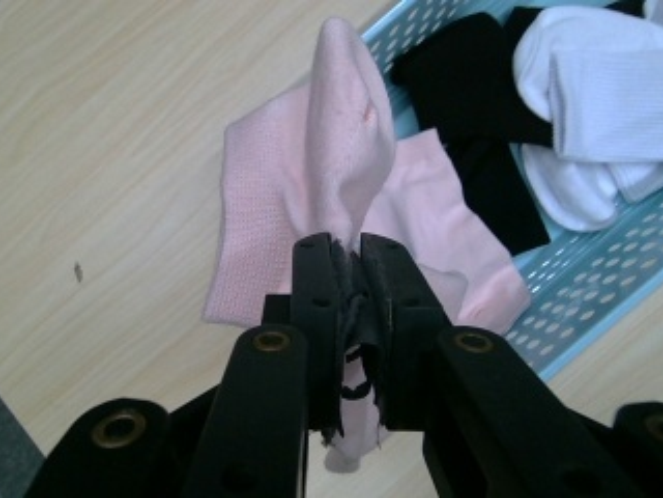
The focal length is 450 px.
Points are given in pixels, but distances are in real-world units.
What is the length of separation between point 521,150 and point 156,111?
0.910ft

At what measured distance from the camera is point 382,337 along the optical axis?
0.085m

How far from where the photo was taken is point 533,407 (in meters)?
0.059

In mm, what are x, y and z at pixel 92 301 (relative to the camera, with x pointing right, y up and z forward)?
(-187, -41, 339)

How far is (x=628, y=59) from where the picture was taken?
0.303 m

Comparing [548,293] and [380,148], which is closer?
[380,148]

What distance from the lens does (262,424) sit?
0.055 meters

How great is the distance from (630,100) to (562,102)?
4.5 cm

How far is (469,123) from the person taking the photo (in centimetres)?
31.2

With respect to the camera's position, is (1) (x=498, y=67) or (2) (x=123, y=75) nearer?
(1) (x=498, y=67)

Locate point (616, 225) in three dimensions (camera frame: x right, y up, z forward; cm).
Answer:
(20.3, 1.7, 33.2)

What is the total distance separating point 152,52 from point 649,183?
37.9 cm

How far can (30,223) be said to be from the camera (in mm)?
343

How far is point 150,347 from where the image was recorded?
337mm

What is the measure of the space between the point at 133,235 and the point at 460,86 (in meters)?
0.263

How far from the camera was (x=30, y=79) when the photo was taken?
0.348m

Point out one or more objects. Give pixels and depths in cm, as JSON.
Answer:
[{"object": "black sock", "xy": [479, 115], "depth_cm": 31.1}, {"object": "pink sock", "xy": [338, 173], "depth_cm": 12.3}, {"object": "blue basket", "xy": [635, 235], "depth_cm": 30.4}]

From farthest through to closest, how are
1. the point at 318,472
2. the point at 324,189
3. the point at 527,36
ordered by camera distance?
the point at 318,472, the point at 527,36, the point at 324,189
